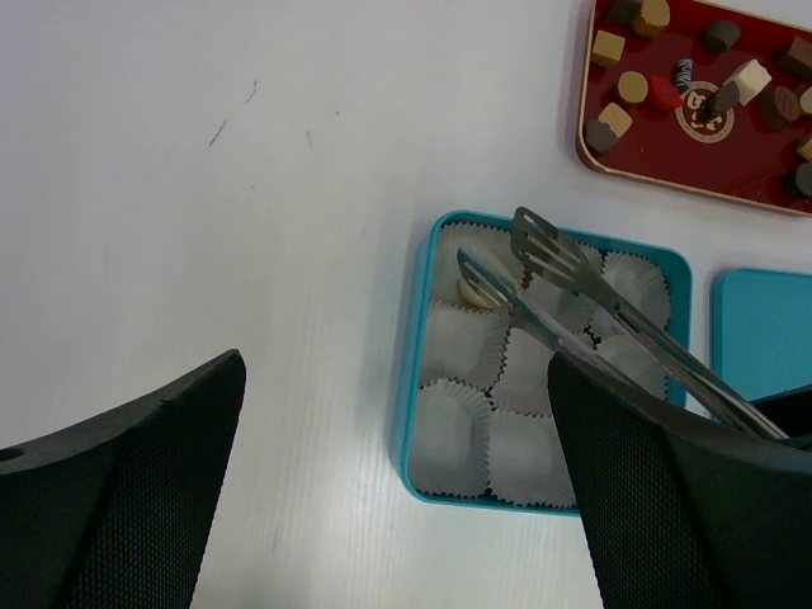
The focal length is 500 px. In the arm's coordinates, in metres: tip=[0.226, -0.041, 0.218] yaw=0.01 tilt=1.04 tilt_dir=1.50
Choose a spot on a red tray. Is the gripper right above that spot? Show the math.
Red tray: at (733, 159)
Going straight down, the gripper lands at: (356, 379)
Gap right in the image ≈ 0.312 m
Gap up in the image ≈ 0.184 m
Image right, in the arm's axes = (cos(yaw), sin(yaw)) = (cos(0.01), sin(0.01)) = (1.000, 0.010)
Image up, in the arm's axes = (-sin(yaw), cos(yaw)) = (-0.010, 1.000)
Move = gap right × image right + gap up × image up = 0.312 × (1.000, 0.010) + 0.184 × (-0.010, 1.000) = (0.310, 0.187) m
New position = tip + move = (0.226, -0.041) + (0.310, 0.187) = (0.536, 0.146) m
Distance to move = √(0.310² + 0.187²) = 0.362 m
Lined up (within 0.02 m)? 0.362 ≥ 0.02, so no
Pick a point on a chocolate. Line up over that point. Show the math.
Chocolate: at (723, 32)
Going straight down, the gripper lands at: (356, 379)
Gap right in the image ≈ 0.297 m
Gap up in the image ≈ 0.286 m
Image right, in the arm's axes = (cos(yaw), sin(yaw)) = (cos(0.01), sin(0.01)) = (1.000, 0.010)
Image up, in the arm's axes = (-sin(yaw), cos(yaw)) = (-0.010, 1.000)
Move = gap right × image right + gap up × image up = 0.297 × (1.000, 0.010) + 0.286 × (-0.010, 1.000) = (0.294, 0.289) m
New position = tip + move = (0.226, -0.041) + (0.294, 0.289) = (0.520, 0.248) m
Distance to move = √(0.294² + 0.289²) = 0.412 m
Lined up to begin with (within 0.02 m)? 0.412 ≥ 0.02, so no
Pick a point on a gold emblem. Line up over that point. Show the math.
Gold emblem: at (708, 130)
Going straight down, the gripper lands at: (356, 379)
Gap right in the image ≈ 0.290 m
Gap up in the image ≈ 0.207 m
Image right, in the arm's axes = (cos(yaw), sin(yaw)) = (cos(0.01), sin(0.01)) = (1.000, 0.010)
Image up, in the arm's axes = (-sin(yaw), cos(yaw)) = (-0.010, 1.000)
Move = gap right × image right + gap up × image up = 0.290 × (1.000, 0.010) + 0.207 × (-0.010, 1.000) = (0.288, 0.210) m
New position = tip + move = (0.226, -0.041) + (0.288, 0.210) = (0.514, 0.169) m
Distance to move = √(0.288² + 0.210²) = 0.356 m
Lined up to begin with (within 0.02 m)? 0.356 ≥ 0.02, so no
